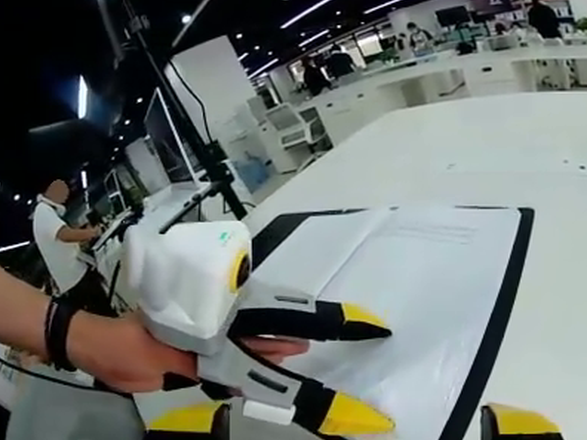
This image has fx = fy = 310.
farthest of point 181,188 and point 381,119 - point 381,119
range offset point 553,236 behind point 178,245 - 7.1 cm
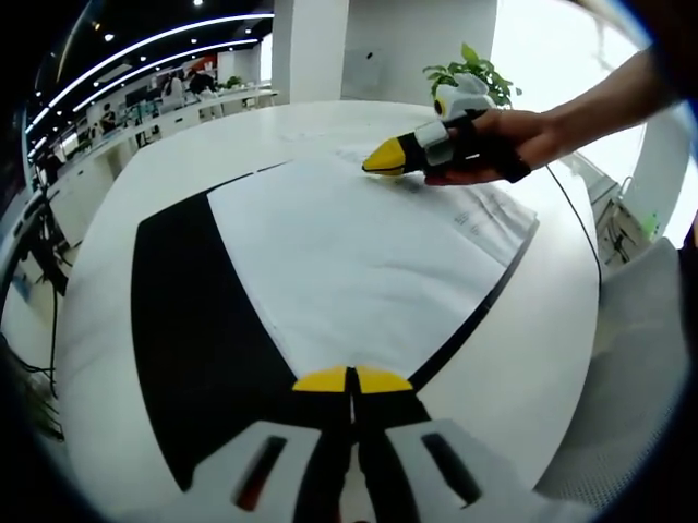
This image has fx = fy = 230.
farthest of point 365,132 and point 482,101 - point 365,132
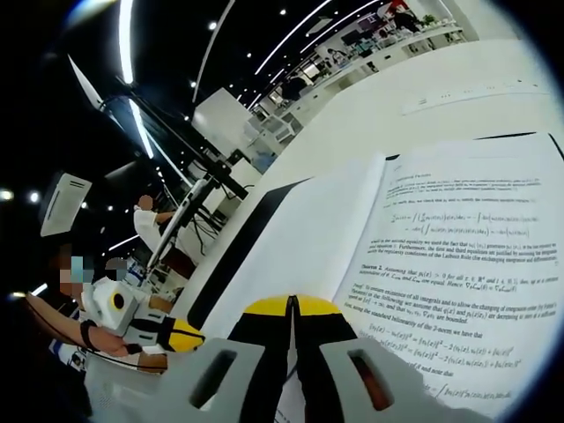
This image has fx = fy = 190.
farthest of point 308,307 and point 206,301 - point 206,301
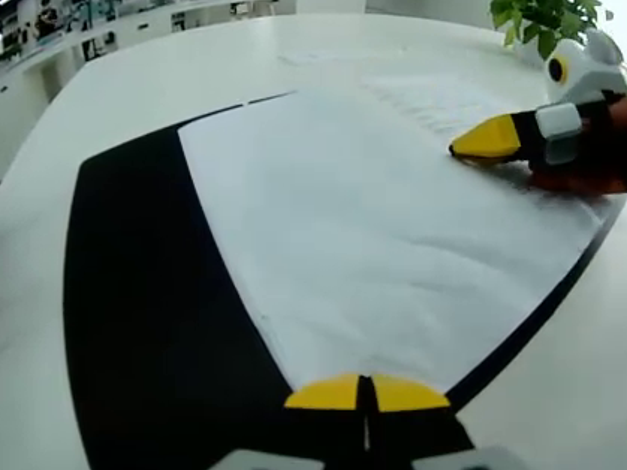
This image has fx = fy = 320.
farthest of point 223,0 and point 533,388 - point 223,0
